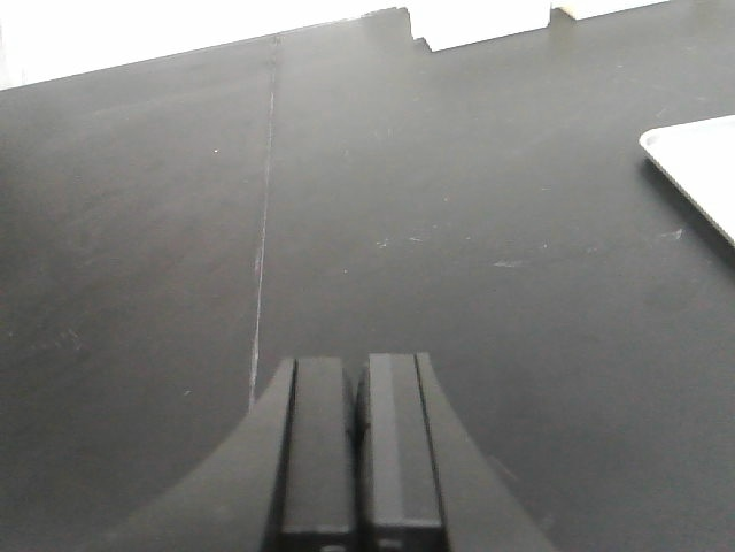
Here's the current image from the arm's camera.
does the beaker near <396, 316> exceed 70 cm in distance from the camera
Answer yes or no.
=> I'd need a view that shows the beaker, and this one doesn't.
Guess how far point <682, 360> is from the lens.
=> 26.0 cm
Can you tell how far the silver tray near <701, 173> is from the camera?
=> 35.6 cm
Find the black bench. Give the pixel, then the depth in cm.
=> <482, 299>, 31.2 cm
